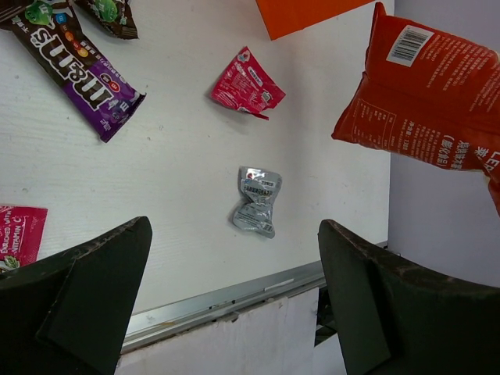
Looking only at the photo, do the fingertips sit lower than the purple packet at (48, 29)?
Yes.

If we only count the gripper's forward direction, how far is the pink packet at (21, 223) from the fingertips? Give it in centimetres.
Approx. 5.4 centimetres.

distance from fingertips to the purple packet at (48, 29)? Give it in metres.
0.232 metres, roughly.

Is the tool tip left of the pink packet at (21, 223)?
No

